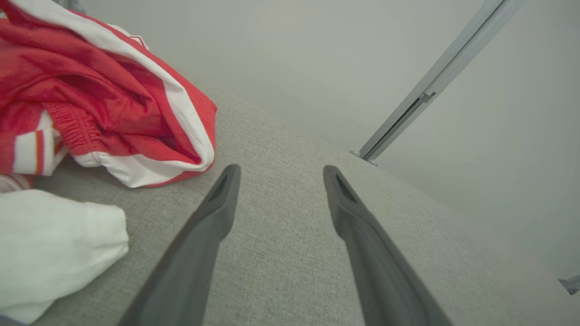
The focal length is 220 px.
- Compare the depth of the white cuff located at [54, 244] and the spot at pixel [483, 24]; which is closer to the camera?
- the white cuff located at [54, 244]
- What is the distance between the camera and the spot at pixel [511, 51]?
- about 515 millimeters
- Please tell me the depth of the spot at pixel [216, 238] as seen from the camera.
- about 76 millimeters
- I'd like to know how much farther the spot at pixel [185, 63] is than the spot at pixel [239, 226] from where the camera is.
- about 471 millimeters
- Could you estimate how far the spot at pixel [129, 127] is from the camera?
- about 157 millimeters
